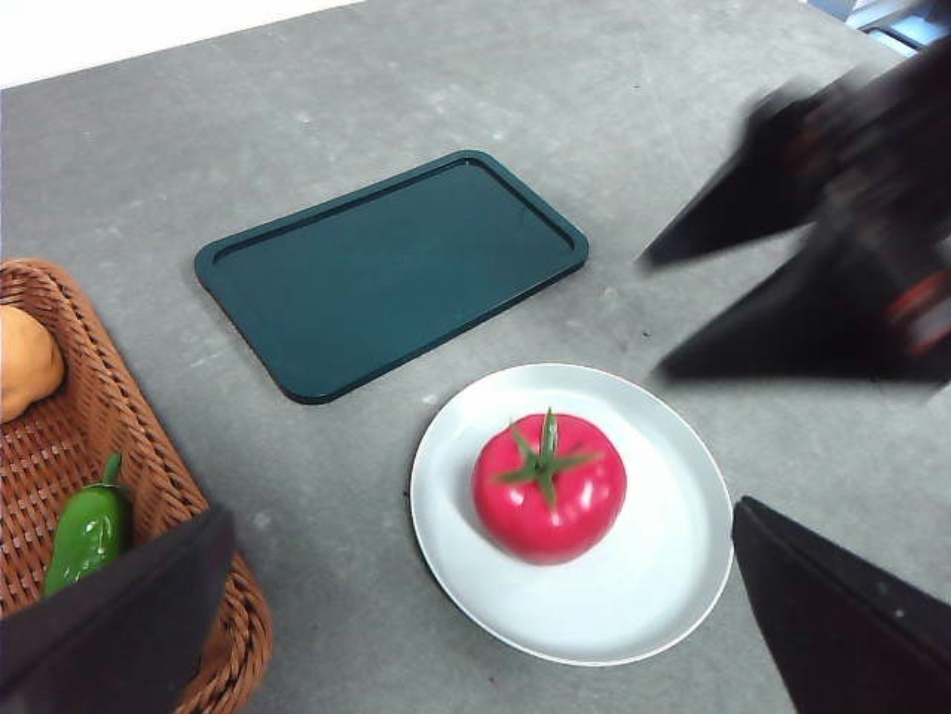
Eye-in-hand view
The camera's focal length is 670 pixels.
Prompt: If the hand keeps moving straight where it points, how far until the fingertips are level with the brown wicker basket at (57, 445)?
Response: about 23.4 centimeters

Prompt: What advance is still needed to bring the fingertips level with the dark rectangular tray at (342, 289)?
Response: about 37.0 centimeters

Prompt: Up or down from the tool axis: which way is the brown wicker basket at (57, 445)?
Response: down

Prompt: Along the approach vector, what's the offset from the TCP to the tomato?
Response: about 20.6 centimeters

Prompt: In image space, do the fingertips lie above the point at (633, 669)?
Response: yes

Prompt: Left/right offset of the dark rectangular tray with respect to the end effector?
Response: left by 10.6 centimeters

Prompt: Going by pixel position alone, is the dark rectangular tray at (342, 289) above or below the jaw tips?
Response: above

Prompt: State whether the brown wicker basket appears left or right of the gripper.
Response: left

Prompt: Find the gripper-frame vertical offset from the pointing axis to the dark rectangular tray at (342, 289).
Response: down by 5.4 centimeters

